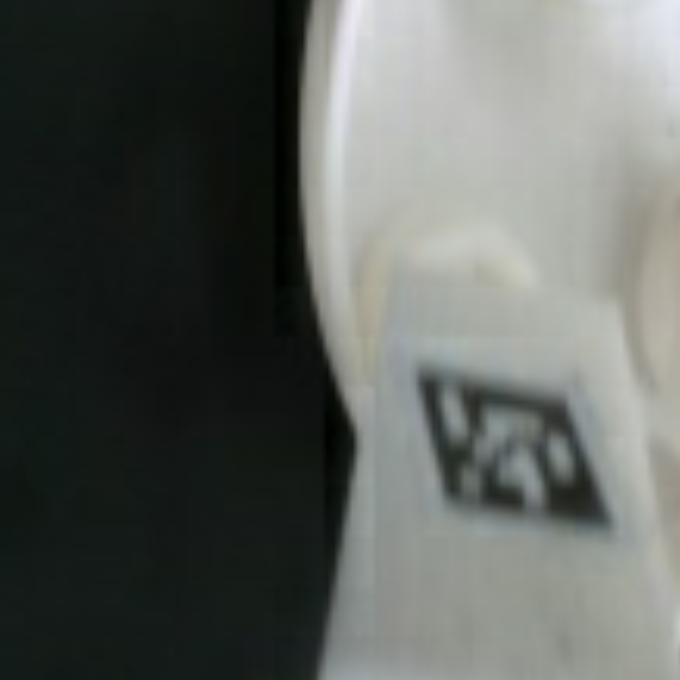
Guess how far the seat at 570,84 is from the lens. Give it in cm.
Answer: I'd estimate 18 cm.
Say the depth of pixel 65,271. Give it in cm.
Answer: Estimated at 18 cm.
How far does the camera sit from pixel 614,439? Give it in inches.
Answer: Approximately 5 in.
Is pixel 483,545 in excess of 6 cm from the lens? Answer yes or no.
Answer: yes
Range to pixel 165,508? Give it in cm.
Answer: It's 19 cm away.
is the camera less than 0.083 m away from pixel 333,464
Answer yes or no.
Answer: no
